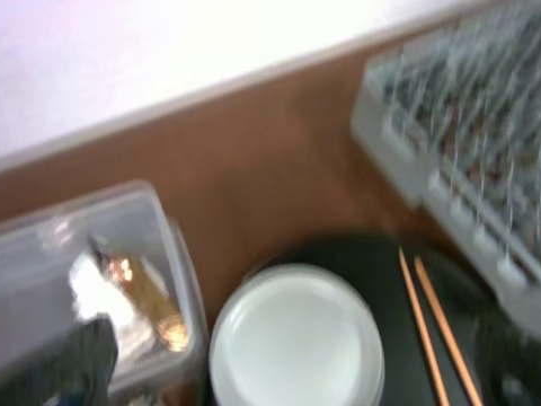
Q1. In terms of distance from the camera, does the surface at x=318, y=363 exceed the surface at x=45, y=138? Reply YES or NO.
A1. NO

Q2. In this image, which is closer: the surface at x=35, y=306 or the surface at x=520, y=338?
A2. Closer: the surface at x=520, y=338

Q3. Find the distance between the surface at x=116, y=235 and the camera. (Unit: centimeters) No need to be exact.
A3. Roughly 45 cm.

